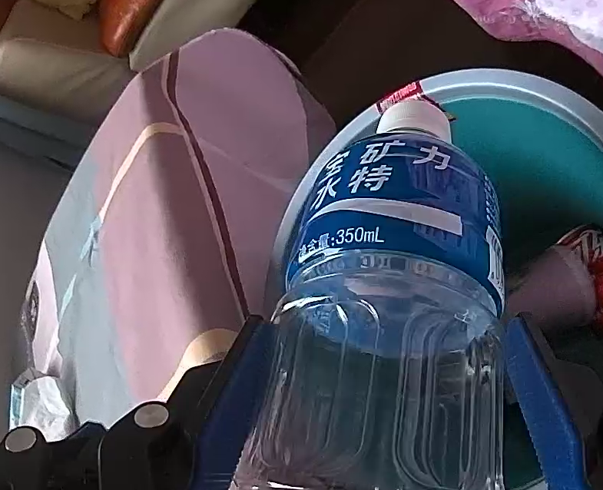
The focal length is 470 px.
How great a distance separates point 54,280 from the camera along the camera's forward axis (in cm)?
51.4

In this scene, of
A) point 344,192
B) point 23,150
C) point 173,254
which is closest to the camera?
point 344,192

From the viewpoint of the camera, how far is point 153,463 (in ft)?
0.230

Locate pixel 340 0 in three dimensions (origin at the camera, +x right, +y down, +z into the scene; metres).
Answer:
(0.079, -0.608, 1.066)

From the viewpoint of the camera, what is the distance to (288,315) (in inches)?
4.59

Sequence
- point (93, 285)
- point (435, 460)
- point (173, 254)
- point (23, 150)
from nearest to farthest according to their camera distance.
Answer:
point (435, 460) < point (173, 254) < point (93, 285) < point (23, 150)

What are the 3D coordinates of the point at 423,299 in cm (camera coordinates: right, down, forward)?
(2.9, 1.3, 10.9)

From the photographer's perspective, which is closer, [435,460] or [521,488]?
[435,460]

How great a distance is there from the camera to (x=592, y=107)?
0.573ft

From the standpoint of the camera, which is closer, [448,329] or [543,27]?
[448,329]

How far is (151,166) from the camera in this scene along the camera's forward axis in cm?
35.3

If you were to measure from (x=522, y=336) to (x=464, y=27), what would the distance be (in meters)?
0.858

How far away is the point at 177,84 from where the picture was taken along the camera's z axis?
0.452 meters

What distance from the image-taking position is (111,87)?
1.091 m

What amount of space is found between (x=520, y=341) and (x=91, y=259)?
402 mm

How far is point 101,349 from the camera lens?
14.19 inches

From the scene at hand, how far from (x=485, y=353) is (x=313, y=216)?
0.060 metres

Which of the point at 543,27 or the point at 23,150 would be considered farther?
the point at 23,150

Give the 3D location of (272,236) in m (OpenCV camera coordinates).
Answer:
(-0.023, -0.007, 0.374)

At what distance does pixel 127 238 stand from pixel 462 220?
0.295 metres

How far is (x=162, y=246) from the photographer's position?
30.7 cm

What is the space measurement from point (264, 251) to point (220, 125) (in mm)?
167

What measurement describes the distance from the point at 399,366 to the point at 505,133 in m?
0.198
